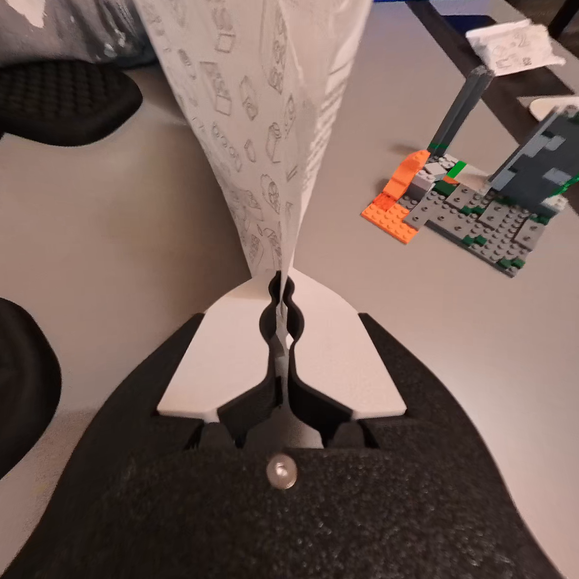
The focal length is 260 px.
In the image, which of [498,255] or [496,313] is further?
[498,255]

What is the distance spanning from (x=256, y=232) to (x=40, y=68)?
40.1 centimetres

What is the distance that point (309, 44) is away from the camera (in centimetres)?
5.5

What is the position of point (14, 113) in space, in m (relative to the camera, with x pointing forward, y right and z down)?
(0.253, -0.279, -0.178)

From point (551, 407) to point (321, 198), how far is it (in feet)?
0.743

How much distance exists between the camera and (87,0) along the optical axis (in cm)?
26.8

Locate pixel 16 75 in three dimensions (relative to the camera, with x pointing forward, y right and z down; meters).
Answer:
(0.287, -0.314, -0.245)

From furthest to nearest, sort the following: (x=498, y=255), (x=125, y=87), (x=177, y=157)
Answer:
(x=125, y=87)
(x=177, y=157)
(x=498, y=255)

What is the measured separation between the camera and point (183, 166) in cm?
25.8

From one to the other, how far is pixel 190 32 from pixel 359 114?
0.294 m

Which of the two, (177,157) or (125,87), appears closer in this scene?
(177,157)

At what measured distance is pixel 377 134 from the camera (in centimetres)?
29.7

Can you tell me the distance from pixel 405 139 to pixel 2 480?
0.426 metres

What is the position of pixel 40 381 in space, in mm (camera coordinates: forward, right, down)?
(150, -149, 55)

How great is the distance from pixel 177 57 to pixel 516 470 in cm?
26.1

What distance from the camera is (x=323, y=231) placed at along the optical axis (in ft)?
0.753

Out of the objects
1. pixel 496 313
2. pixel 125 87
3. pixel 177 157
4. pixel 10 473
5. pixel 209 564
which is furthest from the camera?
pixel 125 87

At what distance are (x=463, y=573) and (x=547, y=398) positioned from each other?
0.200 meters

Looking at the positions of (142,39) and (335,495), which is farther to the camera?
(142,39)

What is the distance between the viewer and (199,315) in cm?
9.4

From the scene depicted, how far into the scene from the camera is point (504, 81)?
0.364m

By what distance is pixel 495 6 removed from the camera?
487 mm

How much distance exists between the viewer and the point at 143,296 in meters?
0.192
